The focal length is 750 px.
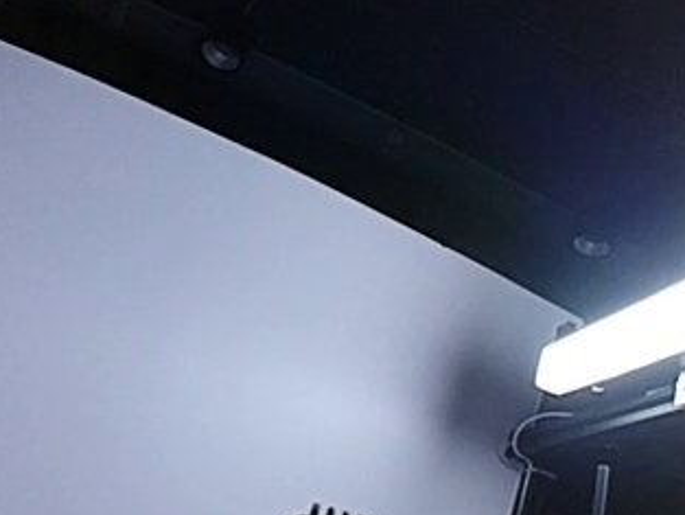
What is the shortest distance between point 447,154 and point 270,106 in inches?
26.68

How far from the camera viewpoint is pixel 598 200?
9.831 ft

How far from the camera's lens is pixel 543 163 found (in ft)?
9.763

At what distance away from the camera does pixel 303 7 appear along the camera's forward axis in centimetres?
284.4

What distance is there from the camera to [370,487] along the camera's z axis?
77.7cm

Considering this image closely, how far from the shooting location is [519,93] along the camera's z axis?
9.039 feet

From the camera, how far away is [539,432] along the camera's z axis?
0.795m

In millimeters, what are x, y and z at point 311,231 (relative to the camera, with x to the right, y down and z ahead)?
(-35, -30, 869)

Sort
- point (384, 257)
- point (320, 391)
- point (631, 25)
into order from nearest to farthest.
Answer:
point (320, 391)
point (384, 257)
point (631, 25)

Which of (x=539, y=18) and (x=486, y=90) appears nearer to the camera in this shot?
(x=539, y=18)

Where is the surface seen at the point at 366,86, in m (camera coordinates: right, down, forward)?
(0.091, -0.671, 2.906)

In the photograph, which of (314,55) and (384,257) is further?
(314,55)

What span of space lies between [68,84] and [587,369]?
66.1 cm

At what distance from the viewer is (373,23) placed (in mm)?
2779

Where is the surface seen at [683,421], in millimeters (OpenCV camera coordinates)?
(292, 139, 587)

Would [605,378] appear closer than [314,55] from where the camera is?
Yes

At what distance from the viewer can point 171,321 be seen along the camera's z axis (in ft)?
2.567

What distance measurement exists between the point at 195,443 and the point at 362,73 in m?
2.371

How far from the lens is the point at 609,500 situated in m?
0.649

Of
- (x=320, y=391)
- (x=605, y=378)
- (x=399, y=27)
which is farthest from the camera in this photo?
(x=399, y=27)

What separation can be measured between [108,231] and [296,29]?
229.7 cm

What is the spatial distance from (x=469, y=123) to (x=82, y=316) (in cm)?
244.8

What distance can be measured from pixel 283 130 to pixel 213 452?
2194mm
